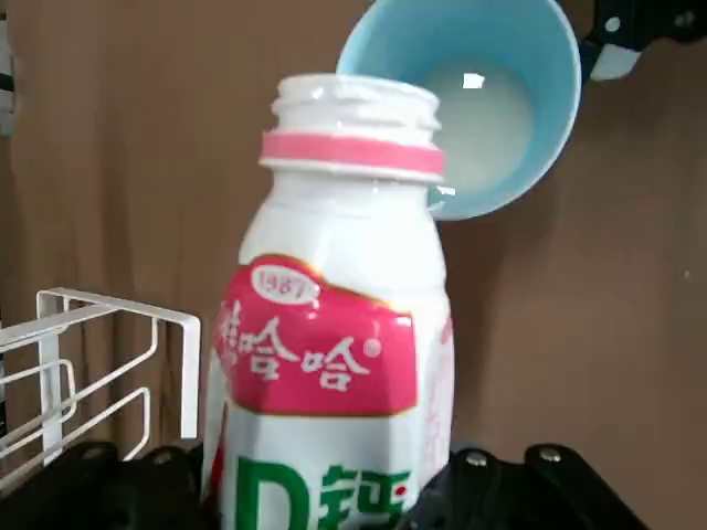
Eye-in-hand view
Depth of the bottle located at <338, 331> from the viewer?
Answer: about 75 mm
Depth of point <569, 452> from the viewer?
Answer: about 103 mm
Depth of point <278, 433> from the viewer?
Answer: about 77 mm
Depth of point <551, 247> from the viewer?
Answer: about 206 mm
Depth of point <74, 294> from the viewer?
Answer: about 304 mm
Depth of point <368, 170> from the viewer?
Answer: about 78 mm
